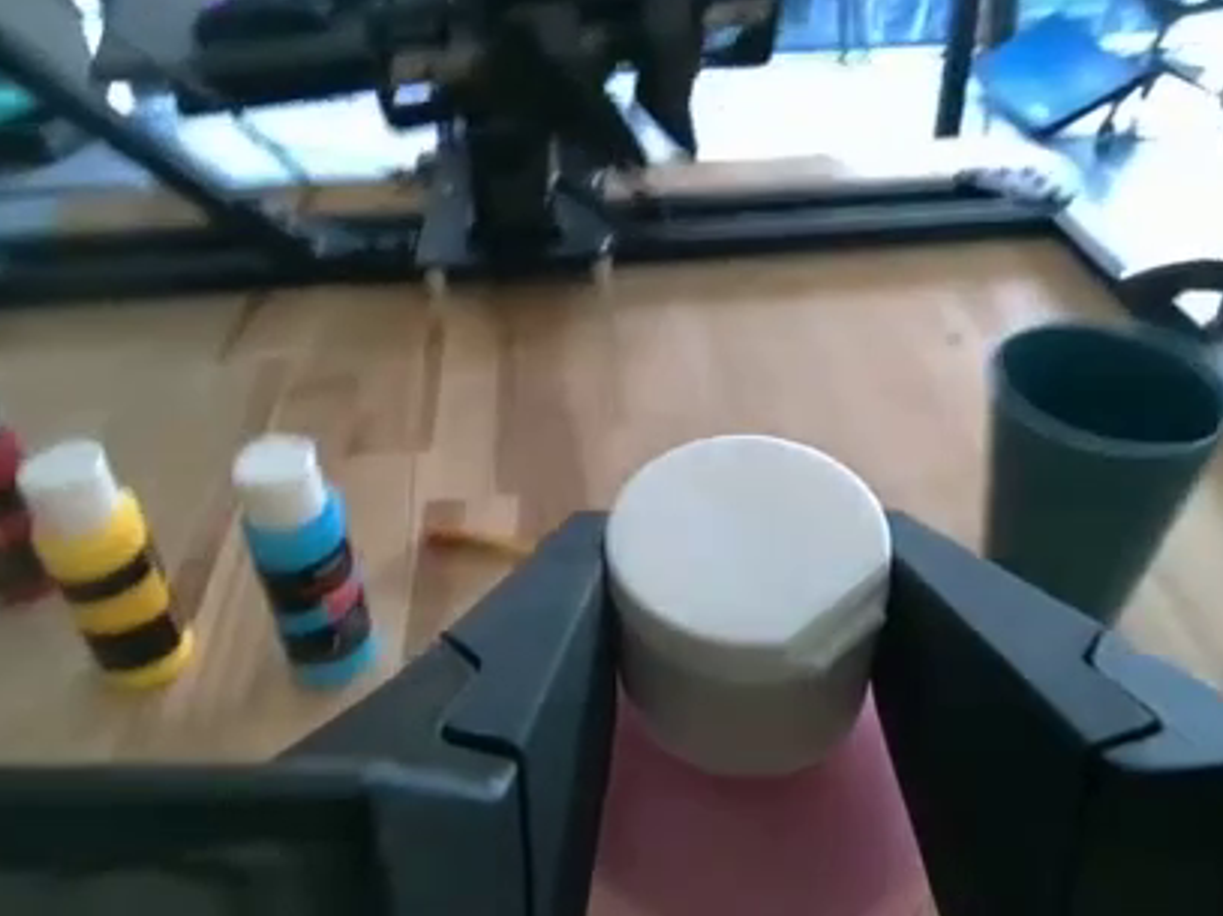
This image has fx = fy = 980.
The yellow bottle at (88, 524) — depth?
approximately 32.7 centimeters

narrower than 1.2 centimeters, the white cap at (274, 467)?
no

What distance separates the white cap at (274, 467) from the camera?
approximately 32.1 centimeters

